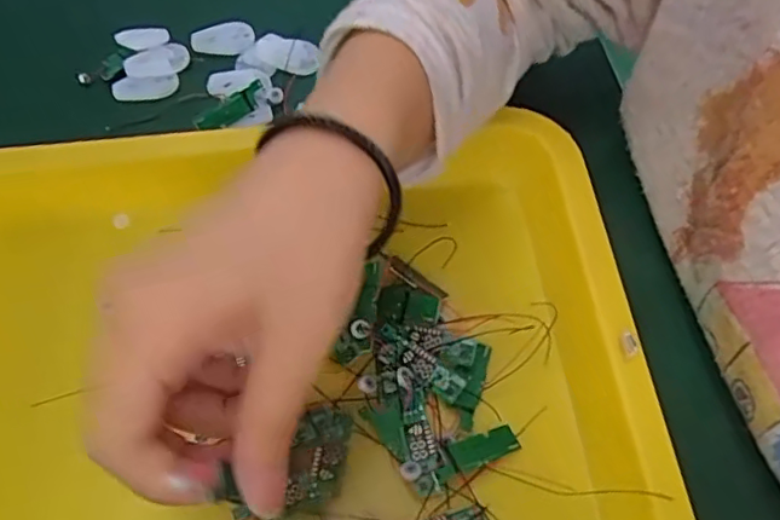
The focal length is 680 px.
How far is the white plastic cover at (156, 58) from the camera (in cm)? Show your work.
Edge pixels: (123, 70), (189, 54)
Actual size ≈ 3.8 cm
Apparent size = sqrt((189 - 123)^2 + (70 - 54)^2) = 68 px
Depth = focal length * actual size / apparent size = 680 * 3.8 / 68 = 38.0 cm
